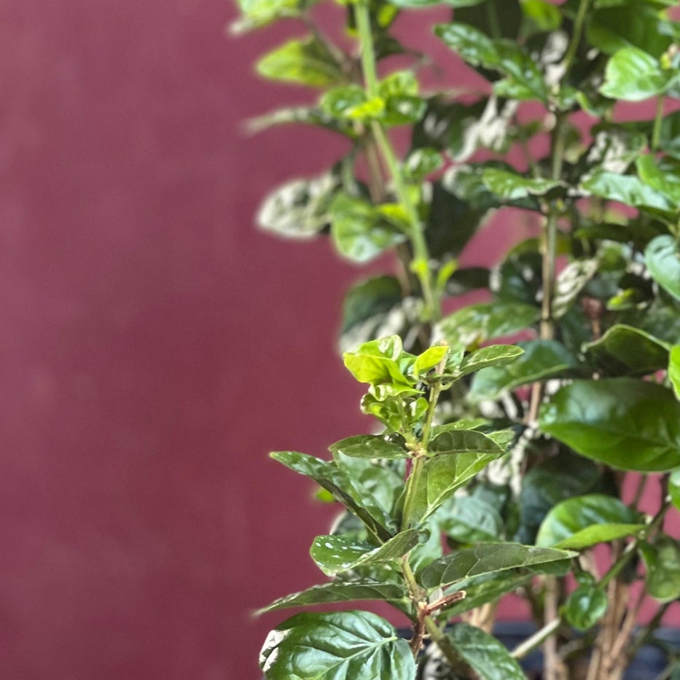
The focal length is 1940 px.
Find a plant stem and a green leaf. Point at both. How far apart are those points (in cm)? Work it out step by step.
Plant stem: pixel (395, 164), depth ~ 68.8 cm
Green leaf: pixel (622, 423), depth ~ 64.8 cm
Offset in the image plane ~ 12.0 cm
Depth offset = 68.8 - 64.8 = 4.0 cm
Straight-line distance = sqrt(offset in the image plane**2 + depth offset**2) = sqrt(12.0**2 + 4.0**2) = 12.6 cm
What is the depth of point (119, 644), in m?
0.981
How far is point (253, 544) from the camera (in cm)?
97.6
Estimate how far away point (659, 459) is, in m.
0.636
